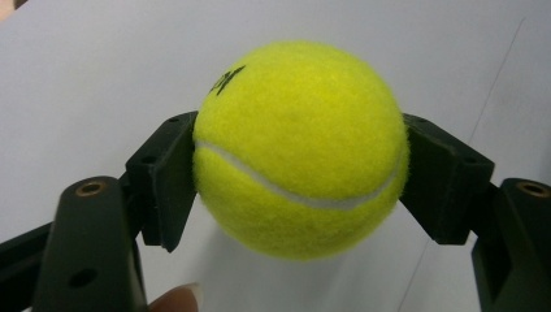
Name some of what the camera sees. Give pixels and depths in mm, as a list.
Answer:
- tennis ball (299, 150): 74 mm

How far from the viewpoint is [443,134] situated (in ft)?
0.30

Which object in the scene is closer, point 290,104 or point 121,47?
point 290,104

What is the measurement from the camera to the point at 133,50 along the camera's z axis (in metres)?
0.19

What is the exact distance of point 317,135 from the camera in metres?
0.07

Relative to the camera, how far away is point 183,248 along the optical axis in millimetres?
152

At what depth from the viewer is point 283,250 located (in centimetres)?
8.4

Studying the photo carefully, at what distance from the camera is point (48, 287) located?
4.8 cm

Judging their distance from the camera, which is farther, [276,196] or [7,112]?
[7,112]

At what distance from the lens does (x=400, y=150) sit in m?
0.08

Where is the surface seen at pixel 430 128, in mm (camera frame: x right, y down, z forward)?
(53, -10, 96)

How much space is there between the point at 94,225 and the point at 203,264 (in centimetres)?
9.9

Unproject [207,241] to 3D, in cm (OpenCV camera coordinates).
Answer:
(-3.7, 4.6, 15.4)

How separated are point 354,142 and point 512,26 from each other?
245 millimetres

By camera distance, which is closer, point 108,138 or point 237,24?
point 108,138

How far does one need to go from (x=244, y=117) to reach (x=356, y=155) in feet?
0.10

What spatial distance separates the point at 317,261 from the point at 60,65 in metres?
0.20

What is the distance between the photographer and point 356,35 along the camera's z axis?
207 mm
